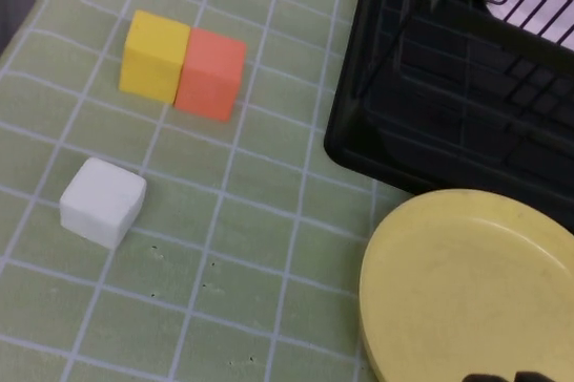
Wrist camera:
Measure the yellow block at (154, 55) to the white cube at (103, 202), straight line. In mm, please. That's roughly 109 millimeters.
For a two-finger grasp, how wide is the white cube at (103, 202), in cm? Something like 3.9 centimeters.
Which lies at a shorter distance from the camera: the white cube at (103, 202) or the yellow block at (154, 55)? It's the white cube.
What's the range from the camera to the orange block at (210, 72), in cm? It's 39.3 centimeters away.
